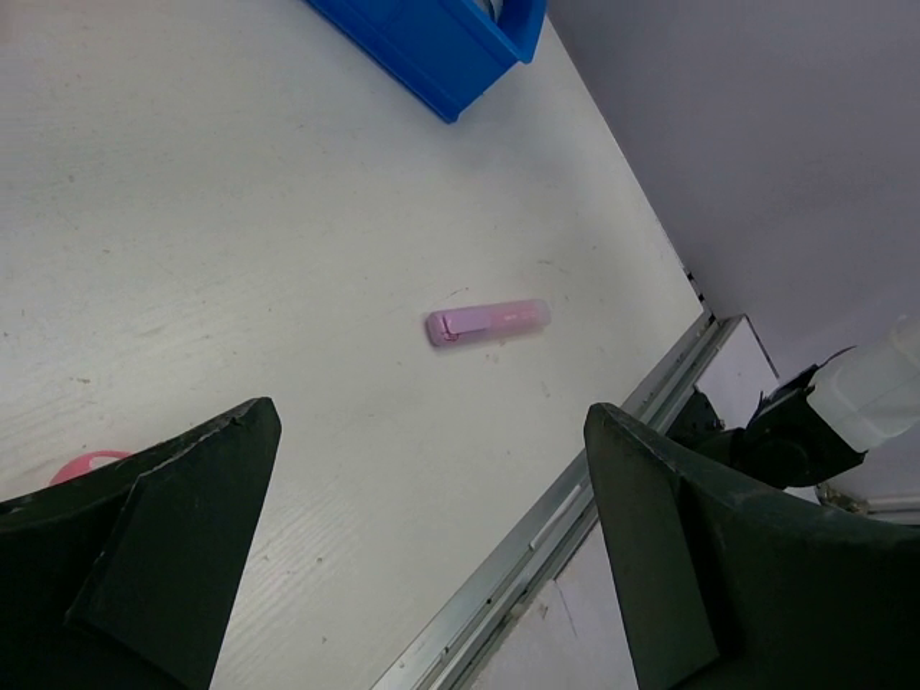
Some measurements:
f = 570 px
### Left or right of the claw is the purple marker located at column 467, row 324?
right

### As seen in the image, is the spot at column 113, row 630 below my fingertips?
yes

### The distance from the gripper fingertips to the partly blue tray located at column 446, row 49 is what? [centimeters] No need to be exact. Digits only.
34

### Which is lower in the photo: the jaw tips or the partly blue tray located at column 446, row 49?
the jaw tips

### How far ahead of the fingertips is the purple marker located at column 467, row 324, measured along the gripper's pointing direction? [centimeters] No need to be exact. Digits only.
18

